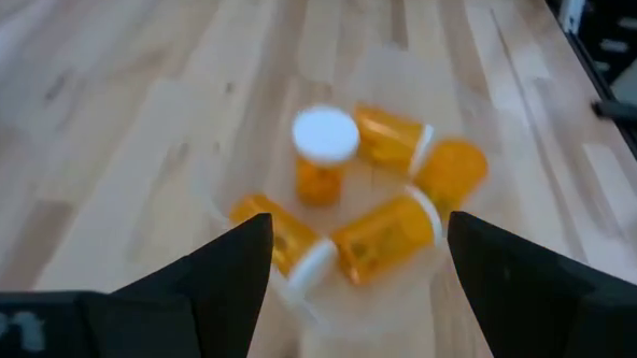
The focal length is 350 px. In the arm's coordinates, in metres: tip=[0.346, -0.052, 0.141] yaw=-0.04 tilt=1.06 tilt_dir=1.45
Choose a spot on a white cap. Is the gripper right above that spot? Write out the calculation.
White cap: at (324, 127)
Going straight down, the gripper lands at: (316, 349)
Error right in the image ≈ -0.007 m (as if seen from straight overhead; perspective puts the point's pixel right of the landing spot)
Error up in the image ≈ 0.121 m
Image right, in the arm's axes = (cos(yaw), sin(yaw)) = (cos(-0.04), sin(-0.04)) = (0.999, -0.040)
Image up, in the arm's axes = (-sin(yaw), cos(yaw)) = (0.040, 0.999)
Move = error right × image right + error up × image up = -0.007 × (0.999, -0.040) + 0.121 × (0.040, 0.999) = (-0.002, 0.121) m
Target = tip + move = (0.346, -0.052) + (-0.002, 0.121) = (0.344, 0.069) m
Length of the move = √((-0.002)² + 0.121²) = 0.121 m
Lined up (within 0.02 m)? 0.121 ≥ 0.02, so no
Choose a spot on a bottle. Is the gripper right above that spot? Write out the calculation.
Bottle: at (379, 241)
Going straight down, the gripper lands at: (316, 349)
Error right in the image ≈ 0.034 m
Error up in the image ≈ 0.054 m
Image right, in the arm's axes = (cos(yaw), sin(yaw)) = (cos(-0.04), sin(-0.04)) = (0.999, -0.040)
Image up, in the arm's axes = (-sin(yaw), cos(yaw)) = (0.040, 0.999)
Move = error right × image right + error up × image up = 0.034 × (0.999, -0.040) + 0.054 × (0.040, 0.999) = (0.036, 0.053) m
Target = tip + move = (0.346, -0.052) + (0.036, 0.053) = (0.382, 0.001) m
Length of the move = √(0.036² + 0.053²) = 0.064 m
Lined up (within 0.02 m)? 0.064 ≥ 0.02, so no
